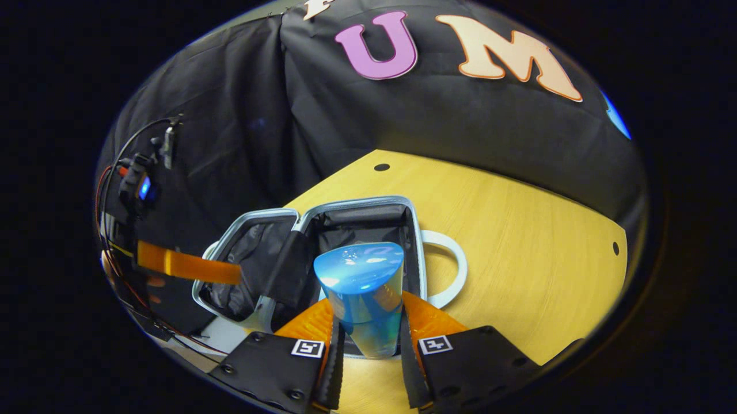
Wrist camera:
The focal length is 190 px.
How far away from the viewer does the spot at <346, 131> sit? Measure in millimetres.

That's 757 millimetres.

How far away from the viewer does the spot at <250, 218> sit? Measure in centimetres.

The spot at <250, 218> sits about 41.8 centimetres away.

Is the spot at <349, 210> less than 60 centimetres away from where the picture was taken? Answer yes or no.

yes

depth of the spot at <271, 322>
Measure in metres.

0.192 metres from the camera.

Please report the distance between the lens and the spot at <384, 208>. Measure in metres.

The camera is 0.366 metres from the spot at <384, 208>.

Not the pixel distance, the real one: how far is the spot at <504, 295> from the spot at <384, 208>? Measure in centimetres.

Just about 30.0 centimetres.

